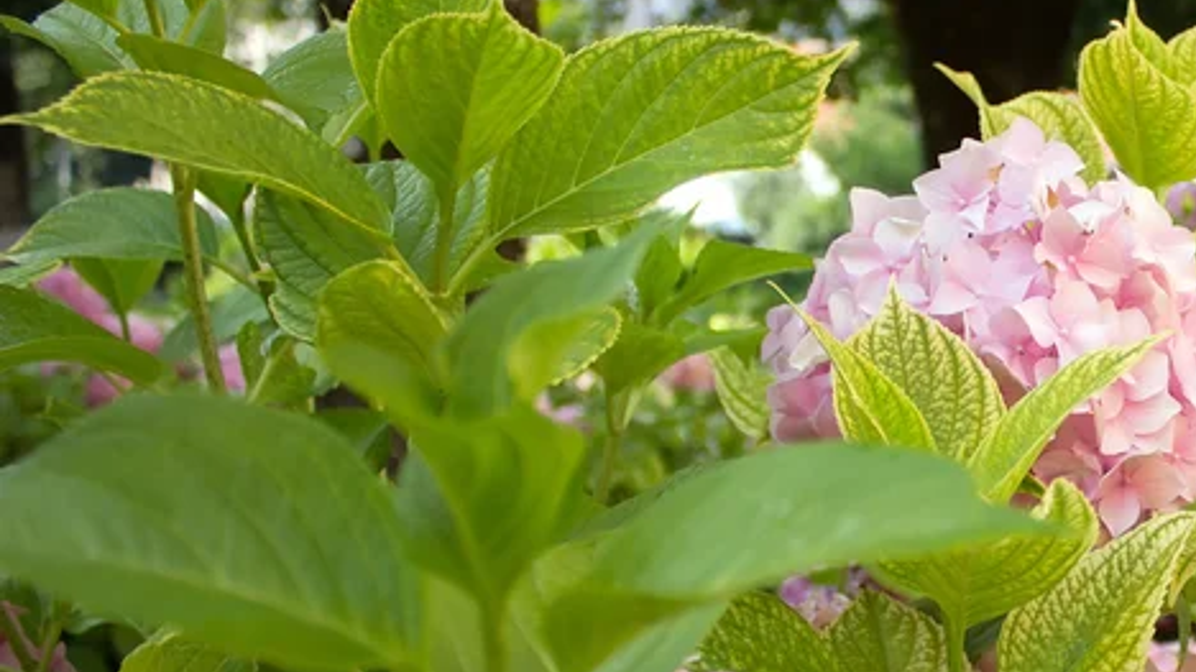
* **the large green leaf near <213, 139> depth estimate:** 82.0 centimeters
